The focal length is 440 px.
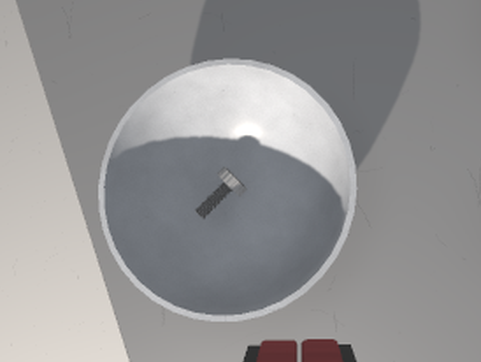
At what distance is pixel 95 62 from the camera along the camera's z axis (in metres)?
0.32

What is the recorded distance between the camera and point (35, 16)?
13.37 inches

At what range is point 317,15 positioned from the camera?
29.0 cm

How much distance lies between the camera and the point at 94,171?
306 millimetres

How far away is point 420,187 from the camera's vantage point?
25.3 cm

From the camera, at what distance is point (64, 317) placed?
1.30 m

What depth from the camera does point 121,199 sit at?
0.823ft

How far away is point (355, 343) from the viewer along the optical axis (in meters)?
0.24
